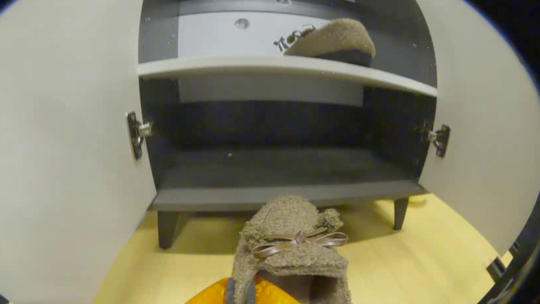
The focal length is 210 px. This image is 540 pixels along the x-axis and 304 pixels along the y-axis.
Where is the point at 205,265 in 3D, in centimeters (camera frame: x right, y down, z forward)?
(-10.0, 20.9, 28.4)

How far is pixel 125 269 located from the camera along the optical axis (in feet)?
0.73

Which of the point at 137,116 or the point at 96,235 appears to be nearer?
the point at 96,235

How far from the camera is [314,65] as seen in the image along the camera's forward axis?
22.9 centimetres

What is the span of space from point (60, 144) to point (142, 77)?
0.16 m

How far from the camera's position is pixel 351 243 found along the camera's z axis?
34.3 cm

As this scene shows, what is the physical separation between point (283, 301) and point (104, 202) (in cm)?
17.2

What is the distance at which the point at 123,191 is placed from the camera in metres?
0.18

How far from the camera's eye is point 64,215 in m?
0.09

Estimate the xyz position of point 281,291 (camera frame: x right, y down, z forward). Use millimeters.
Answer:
(11, 91, 97)

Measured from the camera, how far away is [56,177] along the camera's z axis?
0.275 ft

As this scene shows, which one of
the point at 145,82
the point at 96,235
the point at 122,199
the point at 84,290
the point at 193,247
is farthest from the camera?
the point at 193,247

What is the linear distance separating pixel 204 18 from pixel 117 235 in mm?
543

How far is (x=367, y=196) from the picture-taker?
0.956ft

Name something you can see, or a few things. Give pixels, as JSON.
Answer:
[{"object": "fuzzy brown shoe", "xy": [293, 249]}, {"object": "wood floor", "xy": [418, 275]}]

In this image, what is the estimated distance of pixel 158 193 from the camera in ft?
0.88

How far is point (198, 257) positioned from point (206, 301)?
0.26 meters

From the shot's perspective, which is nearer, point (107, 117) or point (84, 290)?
point (84, 290)
